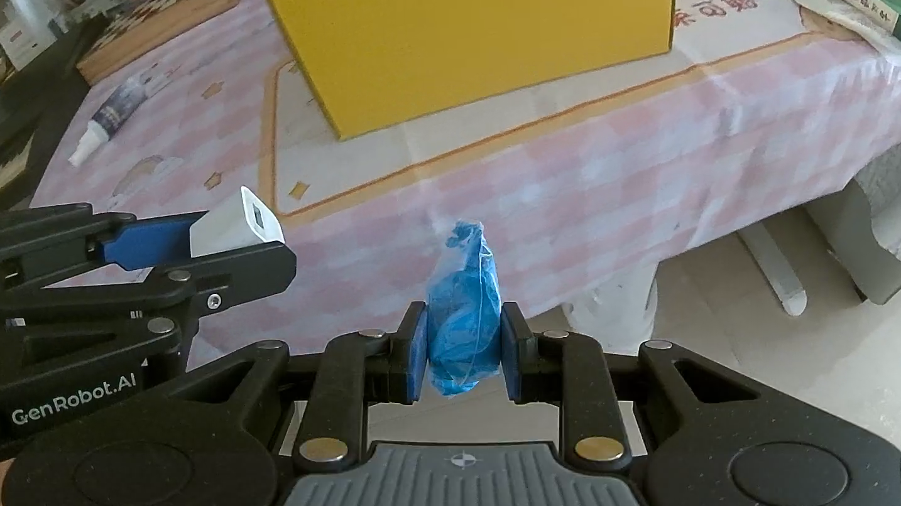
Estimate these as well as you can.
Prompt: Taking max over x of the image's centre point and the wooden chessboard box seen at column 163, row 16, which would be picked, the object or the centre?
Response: The centre

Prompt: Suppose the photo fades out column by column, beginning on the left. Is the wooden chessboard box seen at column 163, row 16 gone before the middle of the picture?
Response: Yes

